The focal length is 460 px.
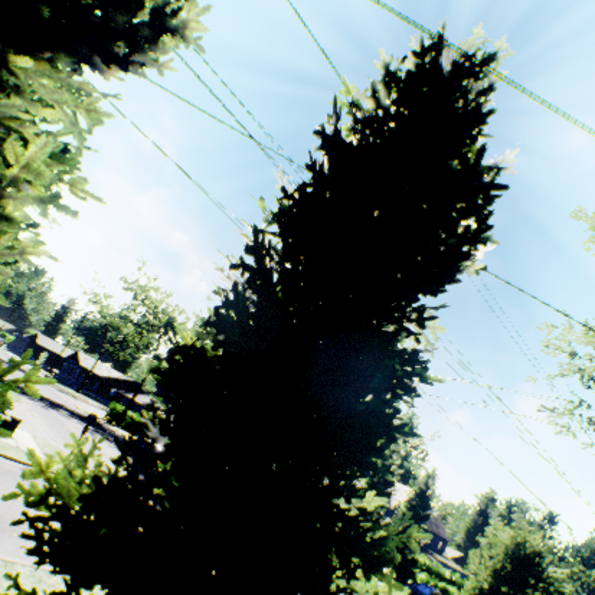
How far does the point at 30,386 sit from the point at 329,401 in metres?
3.06

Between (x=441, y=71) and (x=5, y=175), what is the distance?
720cm

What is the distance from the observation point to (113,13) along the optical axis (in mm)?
4934

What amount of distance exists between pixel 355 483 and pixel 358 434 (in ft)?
98.7

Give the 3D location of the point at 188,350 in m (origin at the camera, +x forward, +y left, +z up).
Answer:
(6.52, 1.56, -0.81)

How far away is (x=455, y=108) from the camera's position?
8296mm

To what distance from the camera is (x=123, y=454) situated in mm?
4441

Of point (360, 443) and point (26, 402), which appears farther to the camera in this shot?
point (26, 402)

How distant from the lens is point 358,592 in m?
6.01

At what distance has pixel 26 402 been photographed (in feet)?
110

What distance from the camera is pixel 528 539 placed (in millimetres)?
15660

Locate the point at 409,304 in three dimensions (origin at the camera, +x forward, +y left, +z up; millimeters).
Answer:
(7558, -1831, -176)

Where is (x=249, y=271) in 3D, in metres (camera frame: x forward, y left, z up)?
(6.34, 0.65, 0.30)

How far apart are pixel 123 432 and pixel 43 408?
14.8 meters

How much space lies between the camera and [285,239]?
23.5ft

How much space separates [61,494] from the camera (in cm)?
574

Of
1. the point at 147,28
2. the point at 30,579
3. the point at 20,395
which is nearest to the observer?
the point at 147,28

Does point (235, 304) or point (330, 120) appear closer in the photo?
point (235, 304)

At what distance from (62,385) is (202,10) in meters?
84.6

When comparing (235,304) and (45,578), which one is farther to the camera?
(45,578)

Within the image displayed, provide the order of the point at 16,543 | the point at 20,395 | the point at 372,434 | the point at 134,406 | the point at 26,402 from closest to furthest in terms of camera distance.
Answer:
the point at 372,434, the point at 16,543, the point at 26,402, the point at 20,395, the point at 134,406

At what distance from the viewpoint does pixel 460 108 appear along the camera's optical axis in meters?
7.59

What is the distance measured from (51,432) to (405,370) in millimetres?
25921
